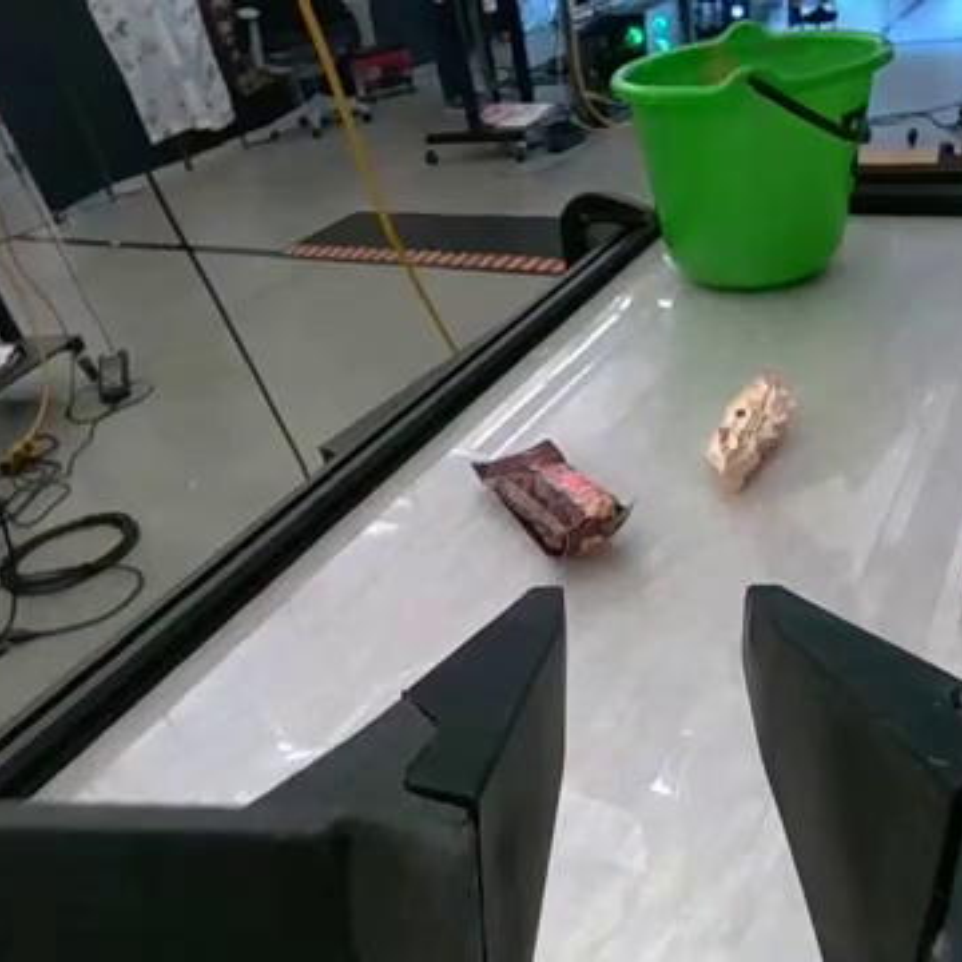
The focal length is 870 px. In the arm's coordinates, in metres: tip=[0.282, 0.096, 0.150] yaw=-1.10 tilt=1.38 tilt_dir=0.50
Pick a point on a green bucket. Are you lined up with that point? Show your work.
Green bucket: pixel (749, 102)
Where the gripper would land if lowered vertically: below the image
Error right in the image ≈ 0.082 m
Error up in the image ≈ 0.430 m
Image right, in the arm's axes = (cos(yaw), sin(yaw)) = (cos(-1.10), sin(-1.10)) = (0.454, -0.891)
Image up, in the arm's axes = (-sin(yaw), cos(yaw)) = (0.891, 0.454)
Move = error right × image right + error up × image up = 0.082 × (0.454, -0.891) + 0.430 × (0.891, 0.454) = (0.420, 0.122) m
Target = tip + move = (0.282, 0.096) + (0.420, 0.122) = (0.702, 0.218) m
Distance to move = √(0.420² + 0.122²) = 0.437 m
Lined up (within 0.02 m)? 0.437 ≥ 0.02, so no
